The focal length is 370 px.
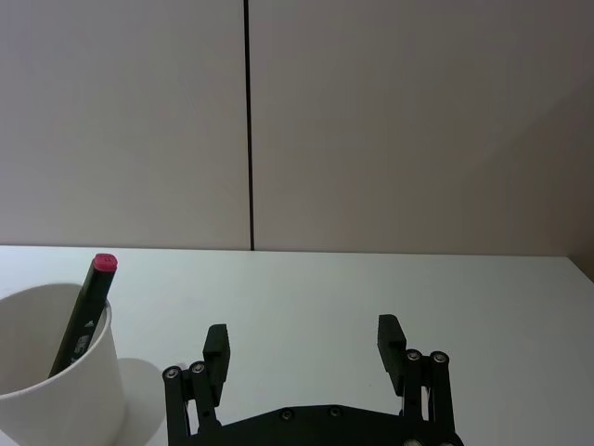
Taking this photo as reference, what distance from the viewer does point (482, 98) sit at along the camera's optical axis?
1.203 ft

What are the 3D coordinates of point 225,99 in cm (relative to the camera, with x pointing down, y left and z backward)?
(-12.5, 7.1, -36.8)

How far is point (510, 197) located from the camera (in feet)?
1.433

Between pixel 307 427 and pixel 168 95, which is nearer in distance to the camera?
pixel 307 427

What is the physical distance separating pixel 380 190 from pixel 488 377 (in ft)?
0.735

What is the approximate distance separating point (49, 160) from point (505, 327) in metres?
0.541

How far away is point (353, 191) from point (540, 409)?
280 mm

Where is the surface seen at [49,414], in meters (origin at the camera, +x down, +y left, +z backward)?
(0.116, 0.150, -0.220)

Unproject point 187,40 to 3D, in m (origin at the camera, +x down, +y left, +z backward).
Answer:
(-0.169, 0.100, -0.335)

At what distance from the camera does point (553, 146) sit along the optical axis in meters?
0.397

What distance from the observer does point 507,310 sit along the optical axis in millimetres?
421

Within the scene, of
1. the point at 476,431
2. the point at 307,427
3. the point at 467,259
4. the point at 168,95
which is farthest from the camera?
the point at 467,259

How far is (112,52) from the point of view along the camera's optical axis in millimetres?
340

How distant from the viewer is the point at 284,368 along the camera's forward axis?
351mm

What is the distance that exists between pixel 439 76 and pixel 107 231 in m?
0.425

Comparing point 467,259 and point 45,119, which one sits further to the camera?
point 467,259

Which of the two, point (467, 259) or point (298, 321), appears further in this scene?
point (467, 259)

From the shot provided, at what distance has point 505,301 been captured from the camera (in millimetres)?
431

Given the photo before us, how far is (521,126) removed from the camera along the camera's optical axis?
38.4cm

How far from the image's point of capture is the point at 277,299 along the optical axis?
1.373 feet

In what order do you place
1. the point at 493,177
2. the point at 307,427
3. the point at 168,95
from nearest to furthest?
the point at 307,427 → the point at 168,95 → the point at 493,177

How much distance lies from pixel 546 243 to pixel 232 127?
1.410 feet

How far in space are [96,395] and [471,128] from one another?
1.353ft
